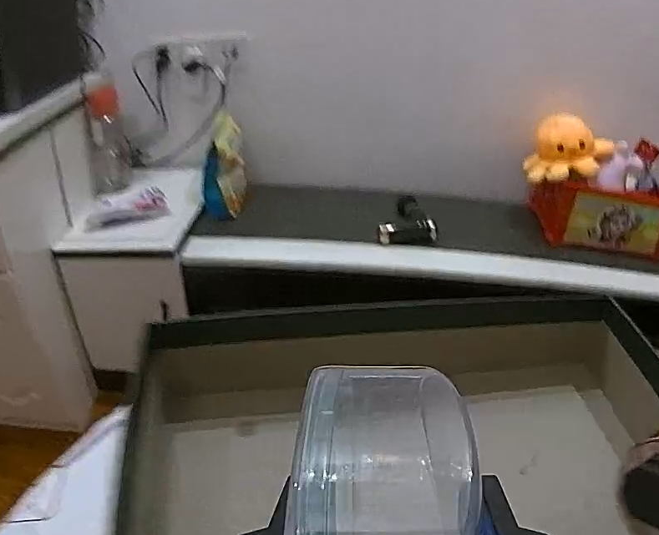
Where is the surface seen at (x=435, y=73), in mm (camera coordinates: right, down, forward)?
(238, -472, 1152)

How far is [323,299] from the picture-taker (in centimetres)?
106.0

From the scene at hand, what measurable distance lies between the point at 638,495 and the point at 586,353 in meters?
0.196

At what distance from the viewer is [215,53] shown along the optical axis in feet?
3.785

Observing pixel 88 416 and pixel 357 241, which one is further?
pixel 88 416

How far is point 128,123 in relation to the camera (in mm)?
1239

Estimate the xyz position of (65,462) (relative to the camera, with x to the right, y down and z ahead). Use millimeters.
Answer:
(-153, 103, 250)

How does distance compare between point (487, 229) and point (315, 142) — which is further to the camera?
point (315, 142)

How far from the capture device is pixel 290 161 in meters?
1.300

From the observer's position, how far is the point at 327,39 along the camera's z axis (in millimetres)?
1134

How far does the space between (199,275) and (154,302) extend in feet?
0.419

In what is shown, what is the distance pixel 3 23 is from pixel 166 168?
1.991 ft

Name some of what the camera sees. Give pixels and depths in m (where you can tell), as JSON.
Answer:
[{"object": "low dark-topped cabinet", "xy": [441, 234], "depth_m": 1.123}, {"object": "clear plastic container", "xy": [382, 502]}, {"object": "open box", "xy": [132, 443], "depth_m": 0.205}]

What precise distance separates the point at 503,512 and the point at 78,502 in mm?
230

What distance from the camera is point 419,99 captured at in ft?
3.907

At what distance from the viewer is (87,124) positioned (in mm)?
1120

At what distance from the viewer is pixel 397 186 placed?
4.305 ft
